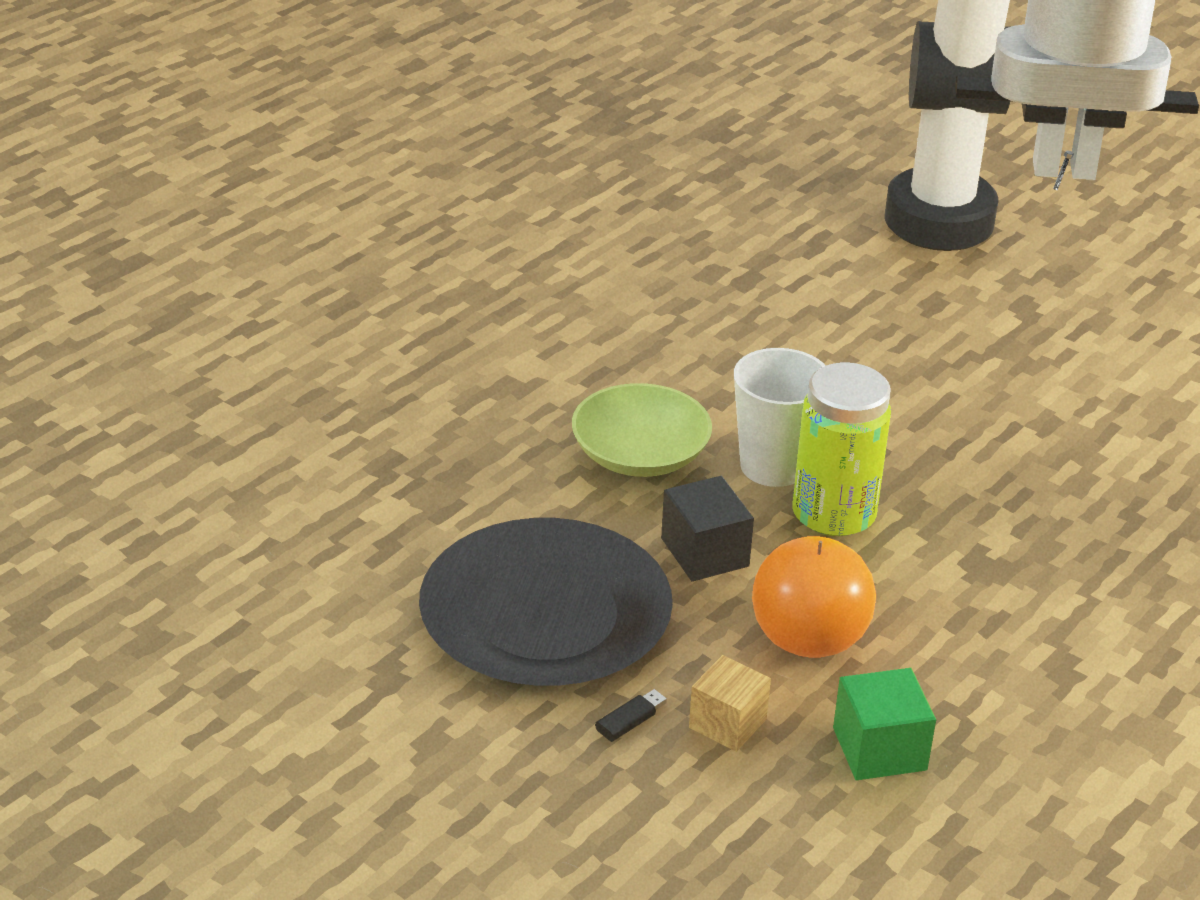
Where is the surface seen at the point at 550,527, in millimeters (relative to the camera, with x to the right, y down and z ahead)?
(-35, 55, 1493)

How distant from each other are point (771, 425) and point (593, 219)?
1.345 ft

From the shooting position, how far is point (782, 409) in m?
1.506

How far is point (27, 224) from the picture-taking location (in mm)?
1826

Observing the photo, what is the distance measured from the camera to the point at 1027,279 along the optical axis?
1800 mm

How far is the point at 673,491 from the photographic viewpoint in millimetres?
1478

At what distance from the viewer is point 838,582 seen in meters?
1.370

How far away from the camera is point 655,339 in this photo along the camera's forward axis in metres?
1.712

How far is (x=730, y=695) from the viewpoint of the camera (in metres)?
1.330

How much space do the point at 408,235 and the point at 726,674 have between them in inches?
25.08

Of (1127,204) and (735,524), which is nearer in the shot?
(735,524)

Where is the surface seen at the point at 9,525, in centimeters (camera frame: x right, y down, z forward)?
(-42.3, 5.4, 150.1)

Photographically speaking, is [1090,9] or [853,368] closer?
[1090,9]

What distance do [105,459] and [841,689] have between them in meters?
0.591

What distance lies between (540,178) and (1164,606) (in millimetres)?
728

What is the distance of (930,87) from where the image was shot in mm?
1749

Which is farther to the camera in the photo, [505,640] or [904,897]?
[505,640]
